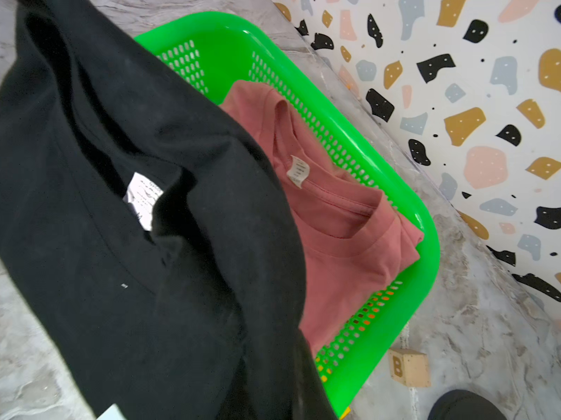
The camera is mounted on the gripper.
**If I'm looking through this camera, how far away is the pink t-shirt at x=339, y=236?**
Depth: 25.9cm.

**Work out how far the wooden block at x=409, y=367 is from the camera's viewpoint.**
Somewhere near 26.1cm.

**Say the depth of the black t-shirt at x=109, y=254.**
I'd say 17.9cm.

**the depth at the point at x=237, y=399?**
About 6.1cm from the camera.

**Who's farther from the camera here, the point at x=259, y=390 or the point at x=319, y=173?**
the point at x=319, y=173

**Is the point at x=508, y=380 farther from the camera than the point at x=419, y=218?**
yes

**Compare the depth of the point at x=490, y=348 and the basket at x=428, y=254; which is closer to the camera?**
The basket at x=428, y=254 sits closer.

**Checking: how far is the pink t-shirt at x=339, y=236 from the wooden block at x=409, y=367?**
Around 15.5cm.

